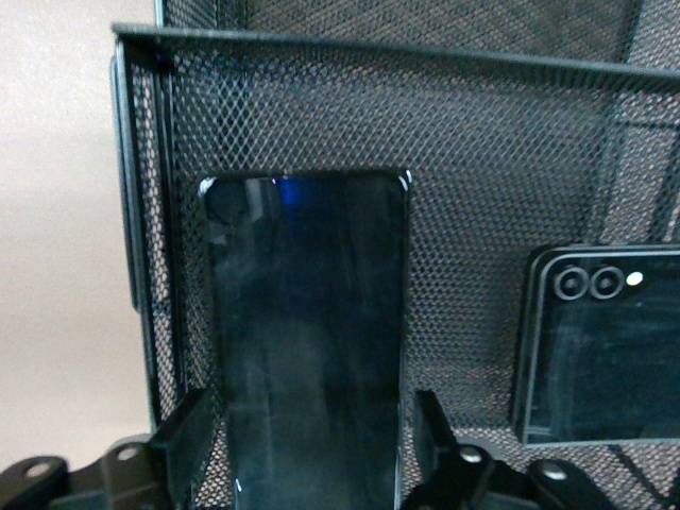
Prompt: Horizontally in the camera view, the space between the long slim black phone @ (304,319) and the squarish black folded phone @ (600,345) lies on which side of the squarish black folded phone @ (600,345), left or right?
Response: Left.

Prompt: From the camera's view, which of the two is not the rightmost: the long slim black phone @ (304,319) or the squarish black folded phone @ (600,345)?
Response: The long slim black phone.

